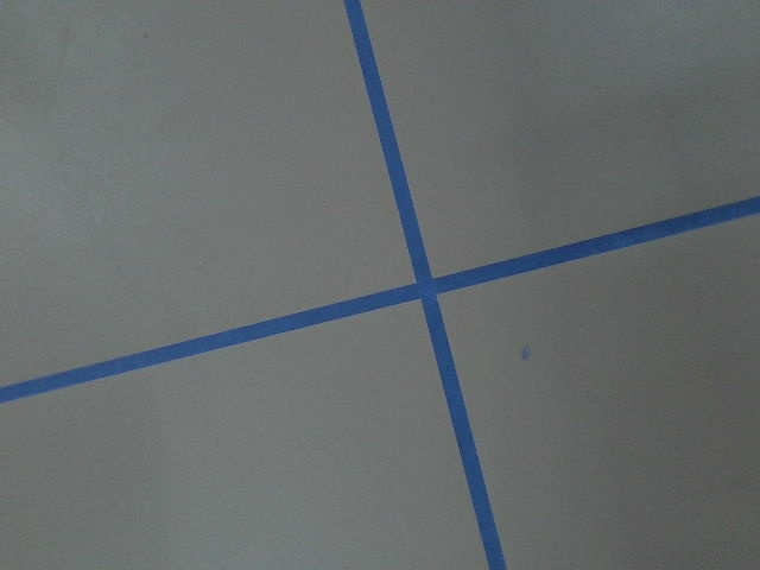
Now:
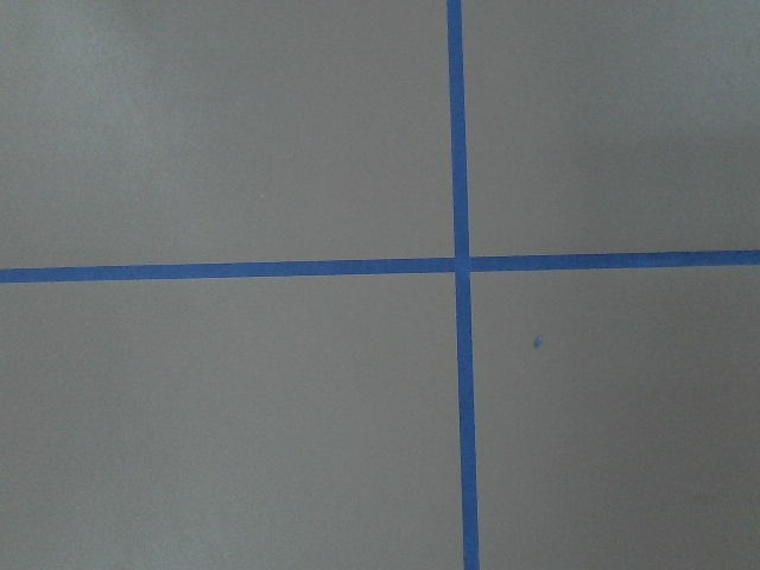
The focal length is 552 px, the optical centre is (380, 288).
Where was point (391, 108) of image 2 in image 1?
[314, 139]
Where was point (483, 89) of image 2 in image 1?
[407, 96]
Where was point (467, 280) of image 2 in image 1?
[435, 304]
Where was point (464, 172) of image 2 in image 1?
[407, 189]
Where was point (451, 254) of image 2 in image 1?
[412, 280]
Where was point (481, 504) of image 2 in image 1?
[504, 540]
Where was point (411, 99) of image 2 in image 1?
[333, 124]
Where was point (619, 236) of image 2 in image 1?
[587, 221]
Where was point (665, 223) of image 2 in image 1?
[634, 195]
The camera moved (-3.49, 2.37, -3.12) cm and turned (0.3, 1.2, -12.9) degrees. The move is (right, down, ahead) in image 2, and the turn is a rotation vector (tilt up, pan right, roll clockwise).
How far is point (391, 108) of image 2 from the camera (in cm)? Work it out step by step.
Same point in image 1: (314, 139)
Lens distortion: small
Corrected for the turn = (314, 139) rotated by (-0.3, -1.2, 12.9) degrees = (337, 129)
Parallax in x = 337 - 391 = -54 px
Pixels from centre = 337 - 380 = -43 px
Depth = (focal length * move right - pixels from centre * move ahead) / parallax = (552 * (-3.49) - (-43) * (-3.12)) / (-54) = (-1926.48 - 134.16) / (-54) = -2060.64 / (-54) = 38.2 cm
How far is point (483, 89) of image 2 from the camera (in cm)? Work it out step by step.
Same point in image 1: (407, 96)
Lens distortion: small
Corrected for the turn = (407, 96) rotated by (-0.3, -1.2, 12.9) degrees = (437, 109)
Parallax in x = 437 - 483 = -46 px
Pixels from centre = 437 - 380 = 57 px
Depth = (focal length * move right - pixels from centre * move ahead) / parallax = (552 * (-3.49) - 57 * (-3.12)) / (-46) = (-1926.48 - (-177.84)) / (-46) = -1748.64 / (-46) = 38.0 cm
